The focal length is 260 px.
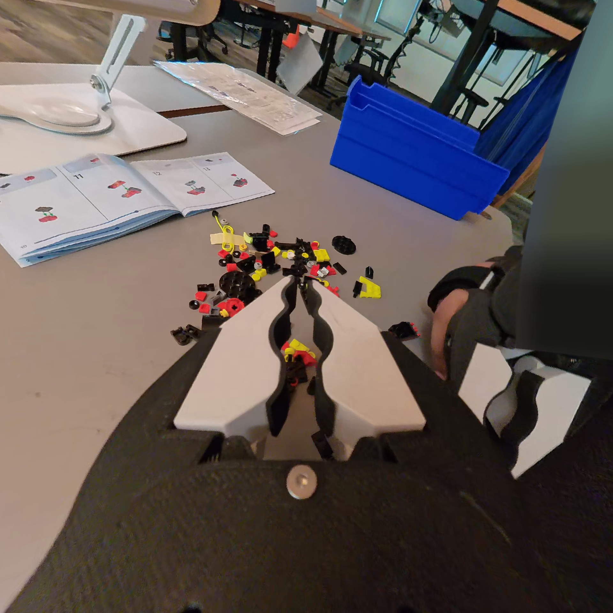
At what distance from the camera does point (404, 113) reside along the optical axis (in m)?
0.539

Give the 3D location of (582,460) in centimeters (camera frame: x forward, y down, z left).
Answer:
(18.2, 10.9, -19.6)

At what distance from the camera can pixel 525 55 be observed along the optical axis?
4097 mm

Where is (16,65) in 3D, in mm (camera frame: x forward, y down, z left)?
(341, -320, 384)

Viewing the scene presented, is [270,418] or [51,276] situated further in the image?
[51,276]

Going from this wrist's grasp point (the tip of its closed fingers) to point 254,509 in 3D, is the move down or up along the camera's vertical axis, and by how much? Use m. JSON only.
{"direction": "down", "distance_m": 0.051}

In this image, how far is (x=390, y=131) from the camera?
0.399 m

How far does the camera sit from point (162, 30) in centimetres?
274.6

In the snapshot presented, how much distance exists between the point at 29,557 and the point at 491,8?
189.1 cm

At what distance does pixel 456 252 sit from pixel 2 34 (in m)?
3.266

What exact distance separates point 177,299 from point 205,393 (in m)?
0.160

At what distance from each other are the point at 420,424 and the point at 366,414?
13mm

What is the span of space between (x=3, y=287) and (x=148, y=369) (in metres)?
0.114

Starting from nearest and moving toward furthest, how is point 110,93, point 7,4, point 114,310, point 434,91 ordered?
1. point 114,310
2. point 110,93
3. point 7,4
4. point 434,91

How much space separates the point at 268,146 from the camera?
43.2 cm

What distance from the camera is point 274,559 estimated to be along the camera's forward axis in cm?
4.1

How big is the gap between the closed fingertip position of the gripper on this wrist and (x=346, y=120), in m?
0.378

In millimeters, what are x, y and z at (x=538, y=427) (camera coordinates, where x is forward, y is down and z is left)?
(157, 74, -142)

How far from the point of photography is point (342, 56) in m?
3.666

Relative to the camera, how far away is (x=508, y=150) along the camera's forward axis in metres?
1.536

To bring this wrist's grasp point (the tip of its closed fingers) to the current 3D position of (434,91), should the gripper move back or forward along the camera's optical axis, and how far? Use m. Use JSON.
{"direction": "forward", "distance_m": 4.609}

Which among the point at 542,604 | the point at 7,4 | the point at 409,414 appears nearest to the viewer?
the point at 542,604

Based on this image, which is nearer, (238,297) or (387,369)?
(387,369)

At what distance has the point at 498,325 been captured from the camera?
6.18 inches

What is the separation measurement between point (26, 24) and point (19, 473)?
357.5 cm

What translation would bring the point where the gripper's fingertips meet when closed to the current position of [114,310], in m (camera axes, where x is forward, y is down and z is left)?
(0.036, 0.017, 0.141)

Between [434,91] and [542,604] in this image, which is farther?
[434,91]
